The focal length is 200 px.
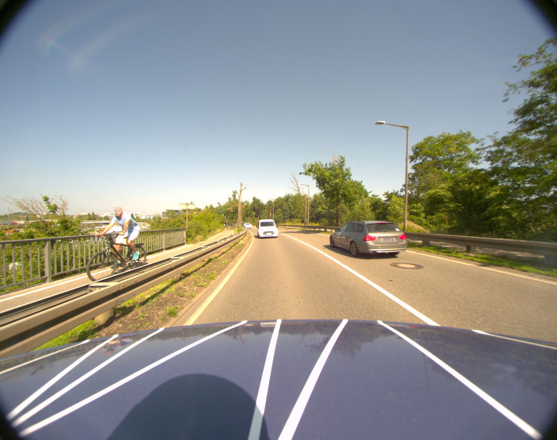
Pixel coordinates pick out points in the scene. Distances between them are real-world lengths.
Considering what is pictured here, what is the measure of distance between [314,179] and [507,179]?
13.9 meters

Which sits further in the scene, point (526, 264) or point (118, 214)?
point (526, 264)

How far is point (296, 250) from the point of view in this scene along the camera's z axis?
422 inches

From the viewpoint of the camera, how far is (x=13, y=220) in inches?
345

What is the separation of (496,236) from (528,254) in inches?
226

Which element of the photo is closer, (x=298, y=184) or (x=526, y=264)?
(x=526, y=264)

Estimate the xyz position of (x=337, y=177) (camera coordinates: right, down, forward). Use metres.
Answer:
(6.65, -5.13, 22.31)

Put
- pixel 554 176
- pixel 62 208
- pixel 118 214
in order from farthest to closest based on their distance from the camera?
pixel 62 208 > pixel 554 176 > pixel 118 214

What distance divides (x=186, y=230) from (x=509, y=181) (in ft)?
55.1

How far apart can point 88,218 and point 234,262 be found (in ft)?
31.2

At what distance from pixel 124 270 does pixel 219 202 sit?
6044 centimetres

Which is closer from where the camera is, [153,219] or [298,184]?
[153,219]

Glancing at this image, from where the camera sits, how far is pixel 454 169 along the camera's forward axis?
27.5 m

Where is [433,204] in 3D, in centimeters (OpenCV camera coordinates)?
(1467, -167, 1868)

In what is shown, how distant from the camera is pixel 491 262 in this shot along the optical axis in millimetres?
6066

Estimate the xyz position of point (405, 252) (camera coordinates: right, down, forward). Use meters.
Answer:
(3.55, 0.85, 5.52)

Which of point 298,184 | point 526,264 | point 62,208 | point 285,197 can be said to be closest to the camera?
point 526,264

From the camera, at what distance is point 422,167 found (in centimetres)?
2390

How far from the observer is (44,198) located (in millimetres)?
9402

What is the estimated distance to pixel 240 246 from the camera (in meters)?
11.6

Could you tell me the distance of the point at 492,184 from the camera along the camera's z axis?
10.7m

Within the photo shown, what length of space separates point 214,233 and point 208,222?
322 centimetres

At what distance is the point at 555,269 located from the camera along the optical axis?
4.72 m
